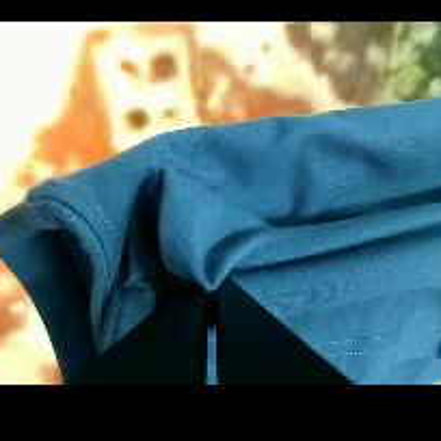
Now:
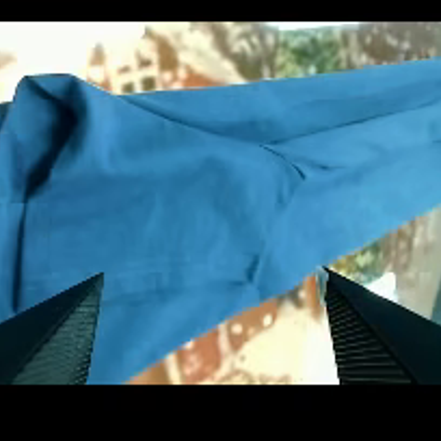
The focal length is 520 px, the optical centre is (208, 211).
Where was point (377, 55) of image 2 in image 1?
out of view
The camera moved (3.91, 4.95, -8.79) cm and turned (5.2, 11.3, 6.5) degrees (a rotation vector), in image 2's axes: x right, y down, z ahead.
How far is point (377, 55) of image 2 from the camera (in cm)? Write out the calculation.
In image 1: out of view, so can't triangulate
Estimated depth ≈ 47.0 cm
